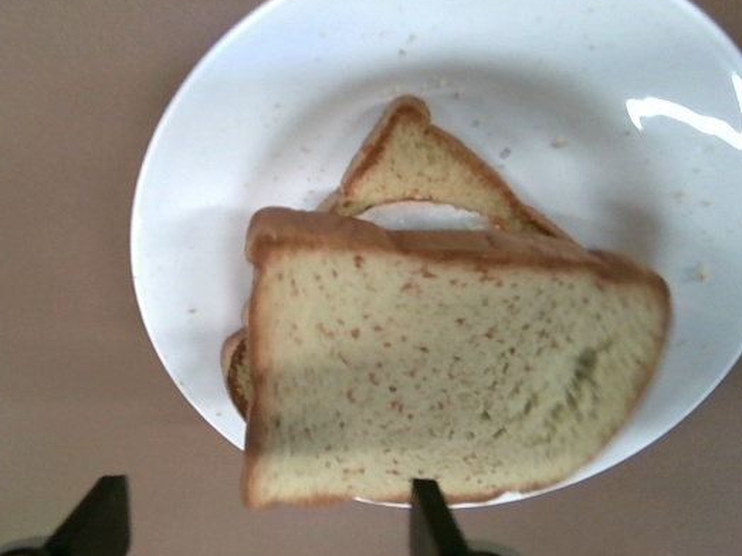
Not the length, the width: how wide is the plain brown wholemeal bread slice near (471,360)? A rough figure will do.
136 mm
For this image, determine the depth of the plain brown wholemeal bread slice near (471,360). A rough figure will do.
177 mm
